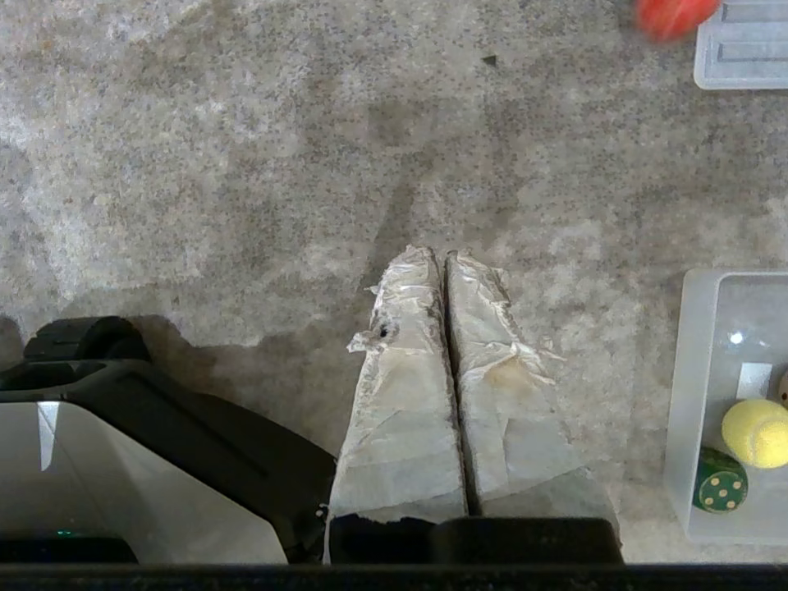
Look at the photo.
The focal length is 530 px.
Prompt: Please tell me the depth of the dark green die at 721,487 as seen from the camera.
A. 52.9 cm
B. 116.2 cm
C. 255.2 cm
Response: A

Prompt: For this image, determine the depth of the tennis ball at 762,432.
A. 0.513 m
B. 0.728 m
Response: A

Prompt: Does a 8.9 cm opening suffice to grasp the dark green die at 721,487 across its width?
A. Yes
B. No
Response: A

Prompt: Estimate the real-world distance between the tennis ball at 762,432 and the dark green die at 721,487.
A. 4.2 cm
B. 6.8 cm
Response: B

